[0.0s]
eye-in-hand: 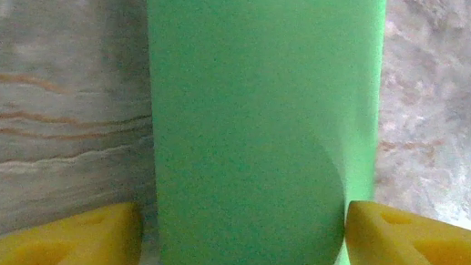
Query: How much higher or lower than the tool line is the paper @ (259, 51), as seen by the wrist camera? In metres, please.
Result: up 0.046
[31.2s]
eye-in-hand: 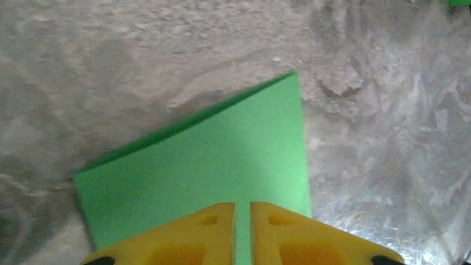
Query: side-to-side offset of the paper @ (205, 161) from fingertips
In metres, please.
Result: left 0.013
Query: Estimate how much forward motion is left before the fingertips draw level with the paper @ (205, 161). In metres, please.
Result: 0.032
